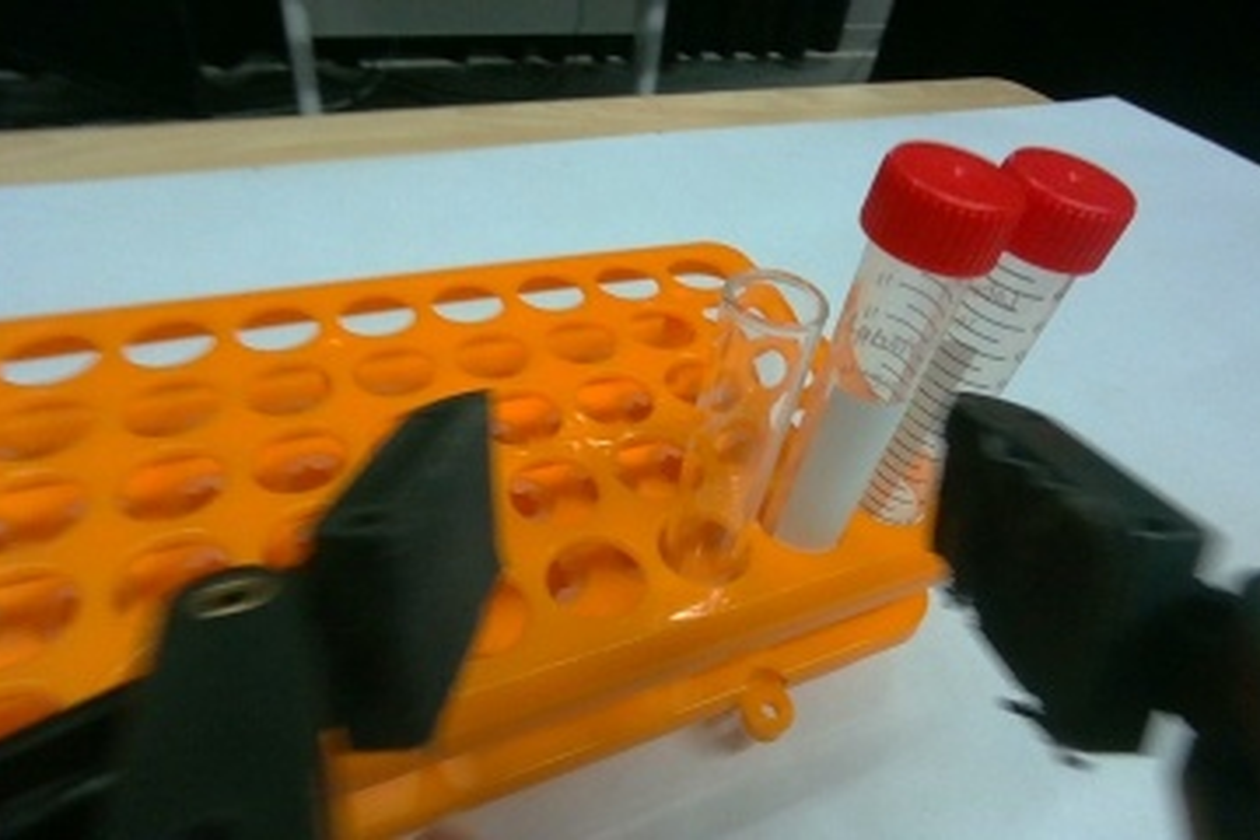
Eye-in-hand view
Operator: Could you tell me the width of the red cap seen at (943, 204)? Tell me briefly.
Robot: About 0.8 inches.
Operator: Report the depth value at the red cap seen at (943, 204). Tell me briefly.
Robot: About 4.0 inches from the camera.
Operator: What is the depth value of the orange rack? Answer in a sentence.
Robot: It's 5.9 inches away.
